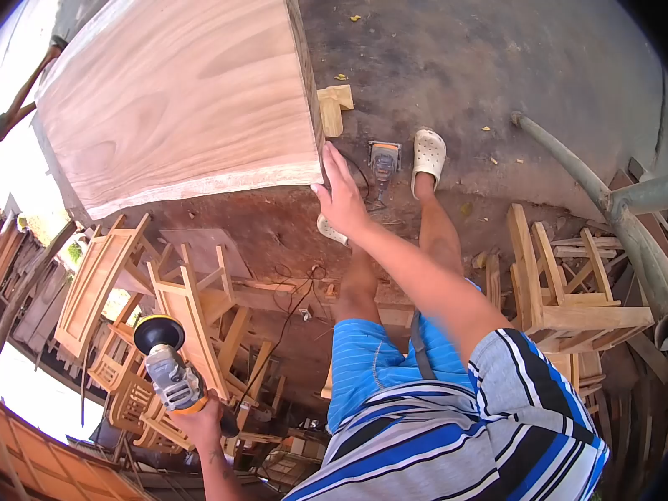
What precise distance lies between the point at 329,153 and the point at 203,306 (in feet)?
4.94

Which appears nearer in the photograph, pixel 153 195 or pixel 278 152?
pixel 278 152

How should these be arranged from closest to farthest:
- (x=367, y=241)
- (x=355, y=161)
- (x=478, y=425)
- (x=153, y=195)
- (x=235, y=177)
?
(x=478, y=425) → (x=367, y=241) → (x=235, y=177) → (x=153, y=195) → (x=355, y=161)

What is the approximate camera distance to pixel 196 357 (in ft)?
5.08

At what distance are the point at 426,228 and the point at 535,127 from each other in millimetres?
458

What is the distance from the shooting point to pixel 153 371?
0.24 metres

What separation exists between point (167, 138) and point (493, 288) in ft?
4.50

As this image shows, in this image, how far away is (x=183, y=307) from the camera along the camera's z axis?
1.43 m

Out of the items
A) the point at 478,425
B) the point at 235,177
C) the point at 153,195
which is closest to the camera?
the point at 478,425

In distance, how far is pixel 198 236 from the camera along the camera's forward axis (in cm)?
164.3

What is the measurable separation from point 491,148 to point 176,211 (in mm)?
1739

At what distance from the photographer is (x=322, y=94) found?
1.860ft

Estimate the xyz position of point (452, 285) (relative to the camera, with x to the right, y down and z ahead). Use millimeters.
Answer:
(150, 43, 299)

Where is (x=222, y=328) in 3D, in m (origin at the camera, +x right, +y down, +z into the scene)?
(-0.995, 0.698, 2.083)

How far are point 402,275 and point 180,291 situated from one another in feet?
4.84

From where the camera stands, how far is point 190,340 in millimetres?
1534

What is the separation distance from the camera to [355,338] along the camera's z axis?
56.1 centimetres

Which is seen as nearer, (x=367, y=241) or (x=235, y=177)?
(x=367, y=241)

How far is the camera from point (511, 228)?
853 mm

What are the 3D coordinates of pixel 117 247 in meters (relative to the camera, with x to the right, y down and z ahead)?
(-1.504, -0.040, 1.325)

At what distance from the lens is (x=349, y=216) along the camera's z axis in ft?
1.30

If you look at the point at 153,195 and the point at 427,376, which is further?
the point at 153,195

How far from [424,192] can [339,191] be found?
507 millimetres
